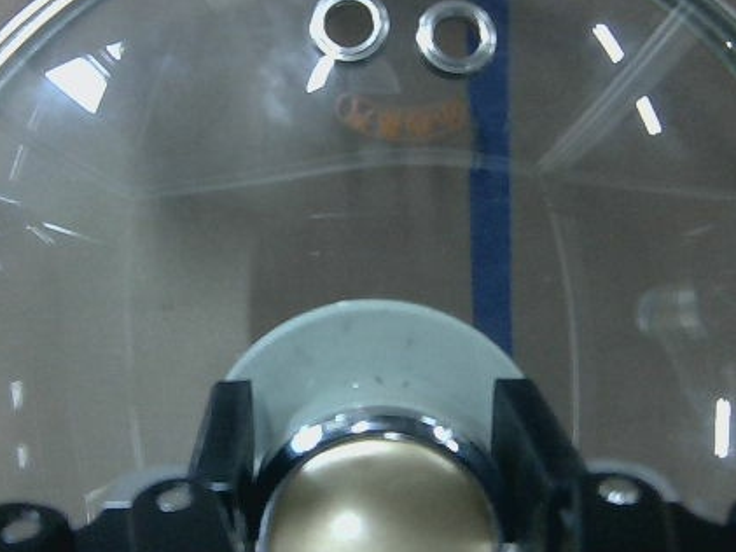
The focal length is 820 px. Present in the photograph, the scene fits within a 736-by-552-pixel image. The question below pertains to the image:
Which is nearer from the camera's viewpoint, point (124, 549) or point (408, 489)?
point (124, 549)

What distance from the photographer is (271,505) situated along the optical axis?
129 mm

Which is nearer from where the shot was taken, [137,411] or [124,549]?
[124,549]

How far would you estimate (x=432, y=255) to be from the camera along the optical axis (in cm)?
20.7

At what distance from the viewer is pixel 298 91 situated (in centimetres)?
19.6

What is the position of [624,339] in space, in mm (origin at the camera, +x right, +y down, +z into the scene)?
(66, 16, 216)

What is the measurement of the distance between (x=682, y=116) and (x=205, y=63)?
0.385 ft

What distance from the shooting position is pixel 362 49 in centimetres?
19.4

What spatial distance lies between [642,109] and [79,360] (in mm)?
156

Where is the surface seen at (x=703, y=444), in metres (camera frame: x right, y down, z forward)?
(0.087, 0.044, 0.222)

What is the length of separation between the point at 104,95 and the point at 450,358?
0.108 m

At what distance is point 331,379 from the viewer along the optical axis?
0.145m

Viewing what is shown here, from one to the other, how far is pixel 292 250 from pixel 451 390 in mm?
73

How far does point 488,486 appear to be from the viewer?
0.131 m

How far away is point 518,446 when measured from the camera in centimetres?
13.7

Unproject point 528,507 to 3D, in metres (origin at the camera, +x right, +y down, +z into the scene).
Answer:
(0.025, 0.037, 0.133)

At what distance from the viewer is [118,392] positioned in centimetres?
21.2

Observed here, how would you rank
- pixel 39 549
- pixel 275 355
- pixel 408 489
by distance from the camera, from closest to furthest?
pixel 39 549
pixel 408 489
pixel 275 355

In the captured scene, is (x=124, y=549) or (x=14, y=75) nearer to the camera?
(x=124, y=549)

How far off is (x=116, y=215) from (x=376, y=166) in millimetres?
66

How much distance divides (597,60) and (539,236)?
0.045 metres

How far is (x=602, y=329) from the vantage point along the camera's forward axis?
215 mm

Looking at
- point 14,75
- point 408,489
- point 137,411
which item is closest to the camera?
point 408,489
